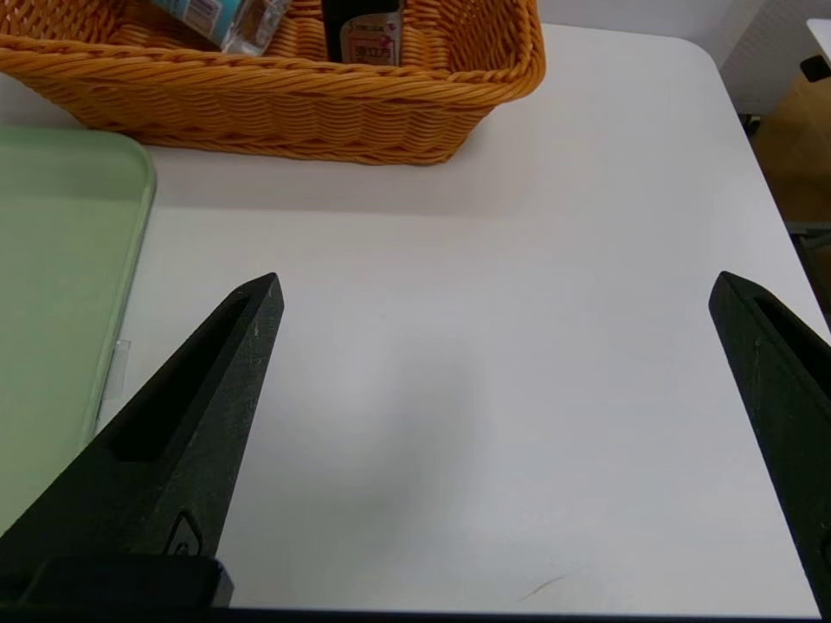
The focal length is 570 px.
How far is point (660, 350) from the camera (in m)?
0.33
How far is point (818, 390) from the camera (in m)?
0.09
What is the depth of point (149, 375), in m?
0.27
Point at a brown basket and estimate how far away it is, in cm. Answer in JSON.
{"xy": [105, 54], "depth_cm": 25.5}
